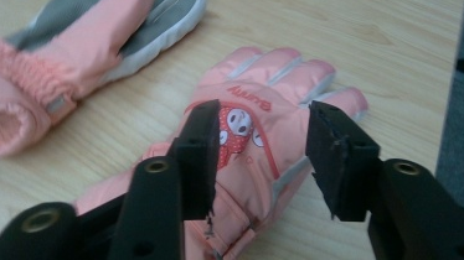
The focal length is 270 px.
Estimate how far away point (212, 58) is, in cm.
24.3
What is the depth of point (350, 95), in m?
0.194
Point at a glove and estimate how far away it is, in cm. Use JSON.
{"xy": [103, 27], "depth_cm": 19.4}
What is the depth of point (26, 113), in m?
0.168
